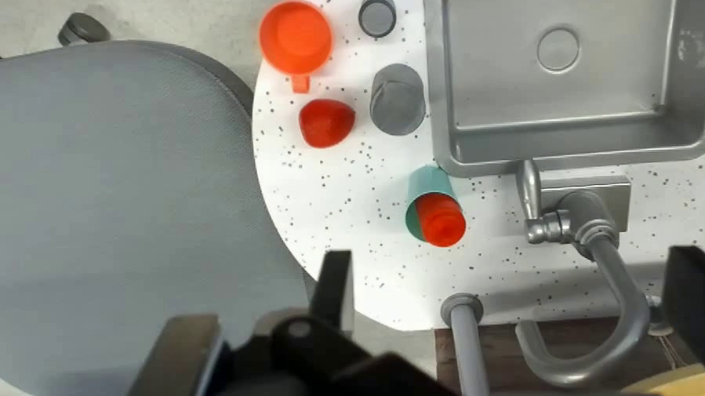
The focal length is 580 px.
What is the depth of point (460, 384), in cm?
48.3
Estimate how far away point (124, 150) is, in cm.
61.4
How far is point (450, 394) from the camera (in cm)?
8.9
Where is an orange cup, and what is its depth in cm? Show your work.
Position in the image: (297, 41)
Edge pixels: (270, 8), (320, 66)
Size in pixels = sqrt((320 - 270)**2 + (66 - 8)**2) = 77 px
Actual size ~ 5.6 cm
Distance = focal length * actual size / size in pixels = 580 * 5.6 / 77 = 42.2 cm
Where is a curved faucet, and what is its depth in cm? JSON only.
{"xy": [579, 224], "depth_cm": 46.9}
